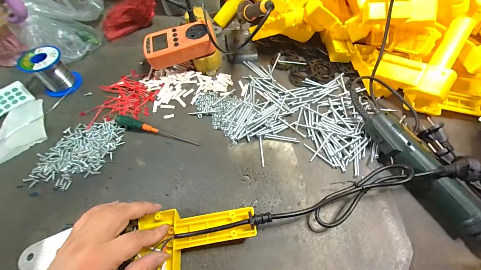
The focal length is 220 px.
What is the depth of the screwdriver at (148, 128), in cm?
35.7
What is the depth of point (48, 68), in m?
0.358
